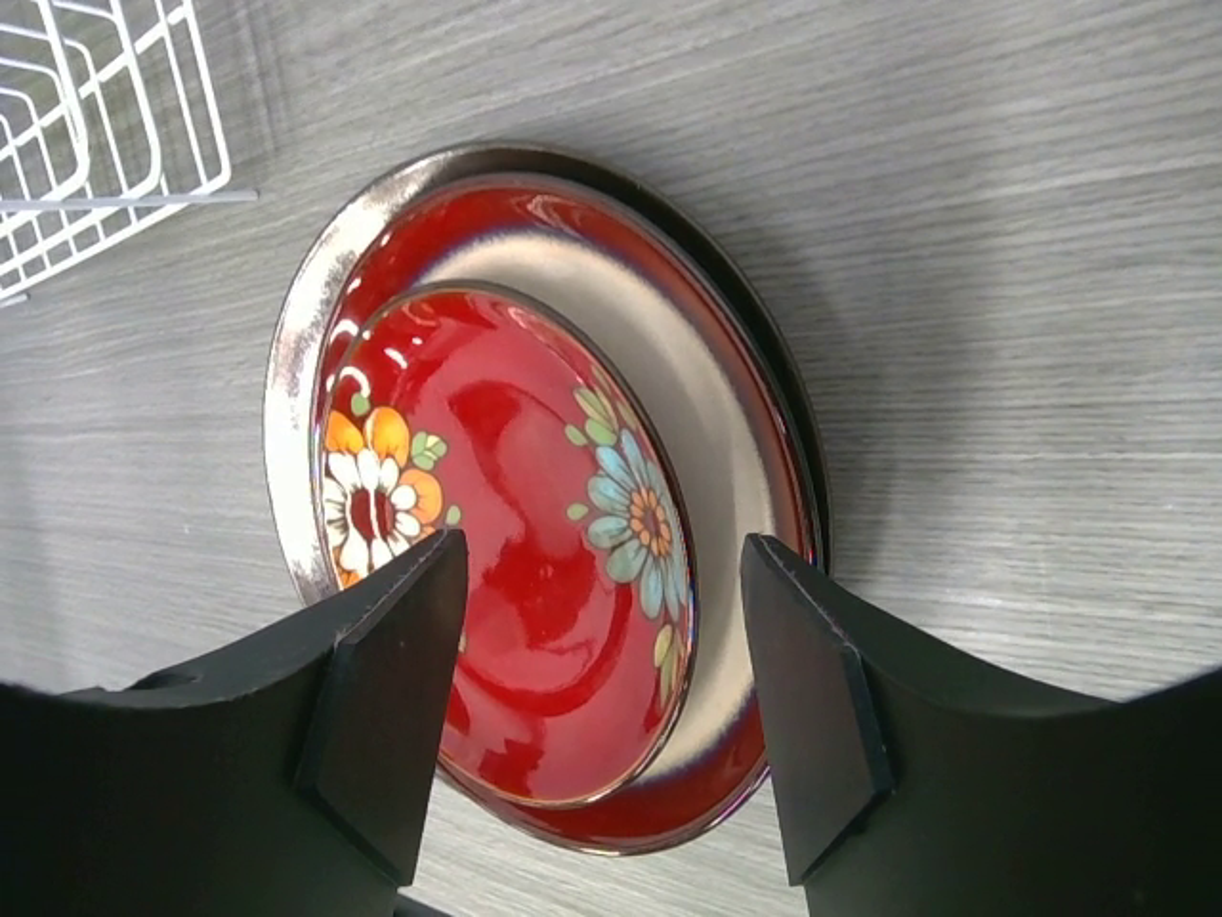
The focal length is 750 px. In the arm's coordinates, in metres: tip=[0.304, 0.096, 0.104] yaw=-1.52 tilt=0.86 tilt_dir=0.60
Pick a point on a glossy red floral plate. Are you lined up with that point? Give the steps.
Glossy red floral plate: pixel (478, 419)
Spot straight below the gripper: (669, 516)
Offset right in the picture ≈ -0.074 m
Offset up in the picture ≈ 0.017 m
Picture right, in the arm's axes = (cos(yaw), sin(yaw)) = (cos(-1.52), sin(-1.52)) = (0.051, -0.999)
Picture up, in the arm's axes = (-sin(yaw), cos(yaw)) = (0.999, 0.051)
Move = offset right × picture right + offset up × picture up = -0.074 × (0.051, -0.999) + 0.017 × (0.999, 0.051) = (0.013, 0.075) m
Target = tip + move = (0.304, 0.096) + (0.013, 0.075) = (0.317, 0.171) m
Length of the move = √(0.013² + 0.075²) = 0.076 m
Lined up (within 0.02 m)? 0.076 ≥ 0.02, so no
